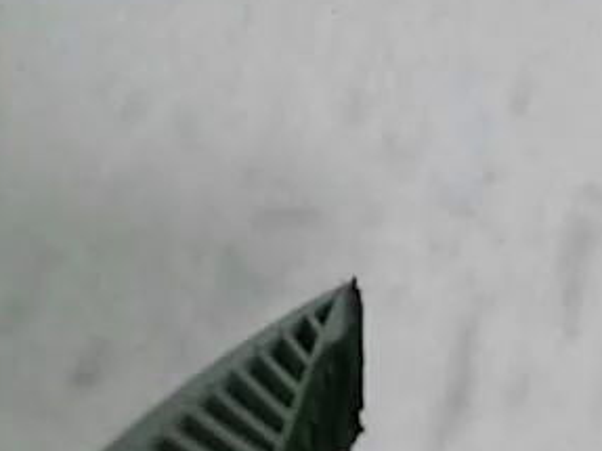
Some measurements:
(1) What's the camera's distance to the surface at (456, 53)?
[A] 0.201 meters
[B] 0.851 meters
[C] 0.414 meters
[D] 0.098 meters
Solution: A
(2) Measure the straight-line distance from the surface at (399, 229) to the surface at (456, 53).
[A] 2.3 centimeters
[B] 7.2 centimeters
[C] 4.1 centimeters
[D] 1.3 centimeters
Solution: C
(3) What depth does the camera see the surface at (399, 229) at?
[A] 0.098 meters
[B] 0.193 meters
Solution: B
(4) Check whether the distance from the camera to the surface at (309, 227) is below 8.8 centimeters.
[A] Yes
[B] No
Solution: B
